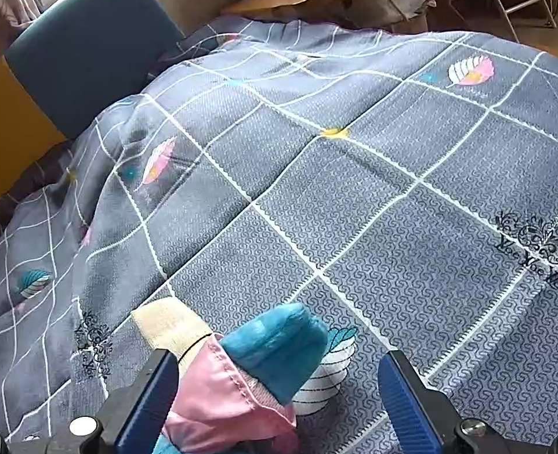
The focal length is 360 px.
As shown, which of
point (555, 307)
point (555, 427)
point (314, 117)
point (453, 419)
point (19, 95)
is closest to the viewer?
point (453, 419)

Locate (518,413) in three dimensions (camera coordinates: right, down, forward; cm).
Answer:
(12.5, 9.3, 13.5)

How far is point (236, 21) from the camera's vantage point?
32.40 inches

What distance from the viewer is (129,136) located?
46.6 cm

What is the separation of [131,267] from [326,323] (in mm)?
226

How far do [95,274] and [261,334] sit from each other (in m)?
0.261

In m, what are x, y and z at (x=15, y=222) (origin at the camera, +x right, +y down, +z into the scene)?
(-0.545, -0.024, 0.593)

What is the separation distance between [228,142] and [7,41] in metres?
0.875

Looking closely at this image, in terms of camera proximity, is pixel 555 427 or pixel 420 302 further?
pixel 420 302

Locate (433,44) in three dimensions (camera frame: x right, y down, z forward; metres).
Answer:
(0.192, -0.233, 0.376)

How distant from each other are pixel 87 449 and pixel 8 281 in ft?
2.014

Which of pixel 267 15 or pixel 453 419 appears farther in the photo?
pixel 267 15

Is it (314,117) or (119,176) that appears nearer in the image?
(314,117)

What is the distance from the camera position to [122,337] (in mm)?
302

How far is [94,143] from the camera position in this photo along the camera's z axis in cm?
53.2

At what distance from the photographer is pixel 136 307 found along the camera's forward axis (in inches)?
12.50

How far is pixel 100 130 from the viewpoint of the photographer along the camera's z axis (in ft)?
1.793

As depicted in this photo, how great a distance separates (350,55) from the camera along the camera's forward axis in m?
0.510

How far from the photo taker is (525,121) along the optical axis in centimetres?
24.5

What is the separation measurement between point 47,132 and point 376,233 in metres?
0.837

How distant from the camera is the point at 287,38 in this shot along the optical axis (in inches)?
26.82

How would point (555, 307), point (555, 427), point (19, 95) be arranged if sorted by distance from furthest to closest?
point (19, 95), point (555, 307), point (555, 427)

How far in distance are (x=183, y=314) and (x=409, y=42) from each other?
0.434 metres
